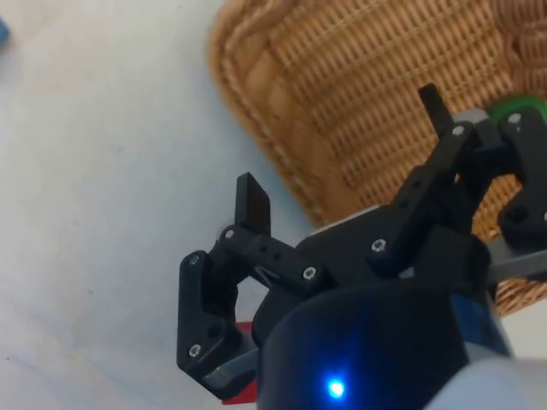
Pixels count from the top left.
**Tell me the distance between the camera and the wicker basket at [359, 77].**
330 millimeters

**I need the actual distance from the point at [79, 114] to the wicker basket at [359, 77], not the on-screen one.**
183 millimeters

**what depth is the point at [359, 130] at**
351 millimeters

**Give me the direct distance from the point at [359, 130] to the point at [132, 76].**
152 millimeters

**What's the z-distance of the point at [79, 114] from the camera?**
343 millimeters

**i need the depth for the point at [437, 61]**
331 millimeters

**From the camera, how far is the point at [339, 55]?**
321 millimeters

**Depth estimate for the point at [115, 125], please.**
349 millimeters

